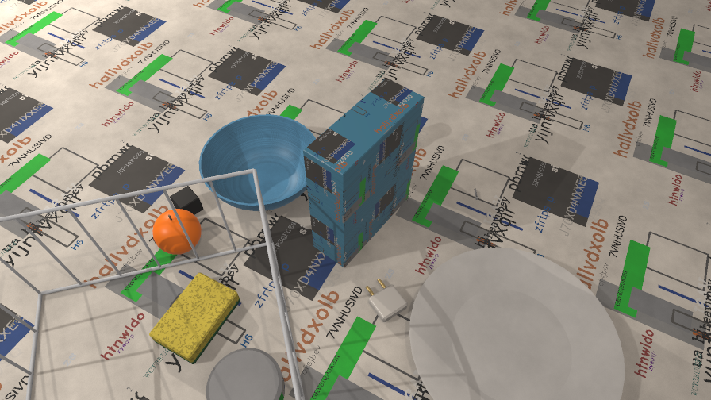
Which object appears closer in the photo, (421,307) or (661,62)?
(421,307)

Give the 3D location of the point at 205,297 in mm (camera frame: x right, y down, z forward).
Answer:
(-190, 123, 620)

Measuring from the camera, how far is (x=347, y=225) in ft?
1.955

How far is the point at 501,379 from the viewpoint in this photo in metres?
0.584

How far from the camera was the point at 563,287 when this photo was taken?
2.113 ft

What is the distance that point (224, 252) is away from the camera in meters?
0.680

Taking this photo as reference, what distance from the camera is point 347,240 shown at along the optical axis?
0.624 metres

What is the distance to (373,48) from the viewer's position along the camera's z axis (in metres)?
0.960

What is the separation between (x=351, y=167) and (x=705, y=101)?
0.743 meters

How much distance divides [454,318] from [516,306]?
0.277 feet

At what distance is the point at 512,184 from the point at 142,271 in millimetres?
554

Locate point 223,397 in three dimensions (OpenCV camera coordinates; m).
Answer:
(-0.145, 0.216, 0.539)

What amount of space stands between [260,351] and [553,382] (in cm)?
34.7

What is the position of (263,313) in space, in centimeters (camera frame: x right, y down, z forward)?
(-11.9, 14.7, 63.4)

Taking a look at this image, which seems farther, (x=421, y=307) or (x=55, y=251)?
(x=55, y=251)

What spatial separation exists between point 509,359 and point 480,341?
0.039 m

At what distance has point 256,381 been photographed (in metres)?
0.549

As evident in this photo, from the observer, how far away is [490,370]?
1.937ft

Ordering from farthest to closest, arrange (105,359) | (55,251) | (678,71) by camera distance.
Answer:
(678,71) → (55,251) → (105,359)

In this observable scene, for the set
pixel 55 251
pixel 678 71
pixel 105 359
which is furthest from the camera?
pixel 678 71

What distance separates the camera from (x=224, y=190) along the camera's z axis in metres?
0.724

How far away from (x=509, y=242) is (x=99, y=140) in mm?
669

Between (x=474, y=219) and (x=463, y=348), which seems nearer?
(x=463, y=348)
